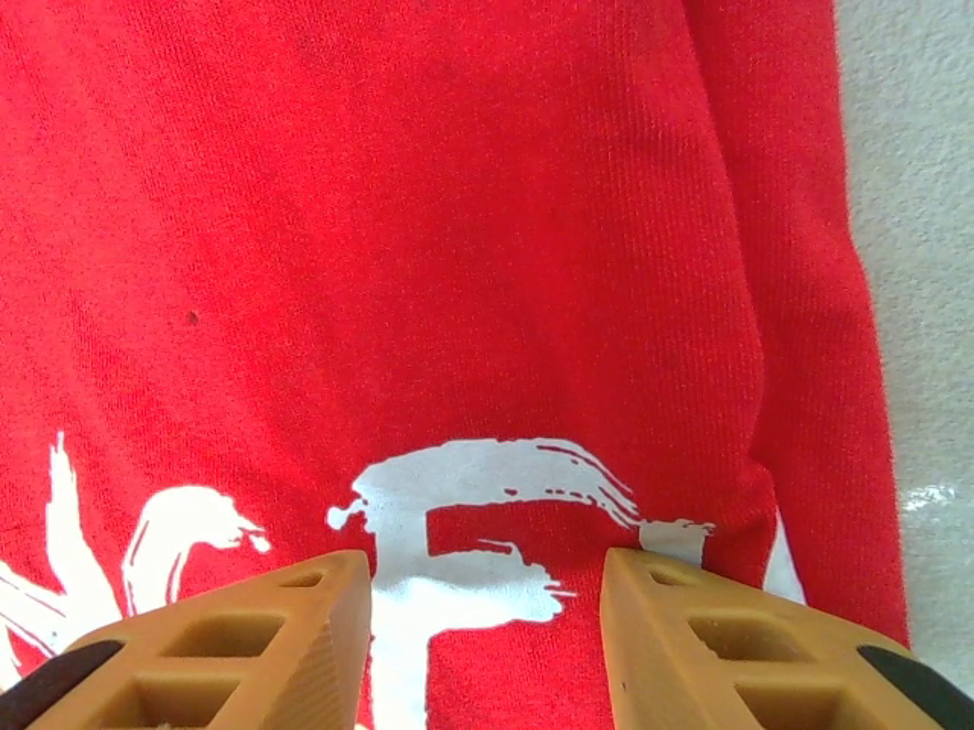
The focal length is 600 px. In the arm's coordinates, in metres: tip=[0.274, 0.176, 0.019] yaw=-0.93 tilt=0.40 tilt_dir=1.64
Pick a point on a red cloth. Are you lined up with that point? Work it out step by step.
Red cloth: at (498, 274)
Spot straight below the gripper: (494, 566)
Gap right in the image ≈ 0.000 m
Gap up in the image ≈ 0.047 m
Image right, in the arm's axes = (cos(yaw), sin(yaw)) = (cos(-0.93), sin(-0.93)) = (0.598, -0.802)
Image up, in the arm's axes = (-sin(yaw), cos(yaw)) = (0.802, 0.598)
Move = gap right * image right + gap up * image up = 0.000 * (0.598, -0.802) + 0.047 * (0.802, 0.598) = (0.038, 0.028) m
Goal = tip + move = (0.274, 0.176) + (0.038, 0.028) = (0.312, 0.204) m
Length of the move = sqrt(0.038^2 + 0.028^2) = 0.047 m
Lined up (within 0.02 m)? 0.047 >= 0.02, so no
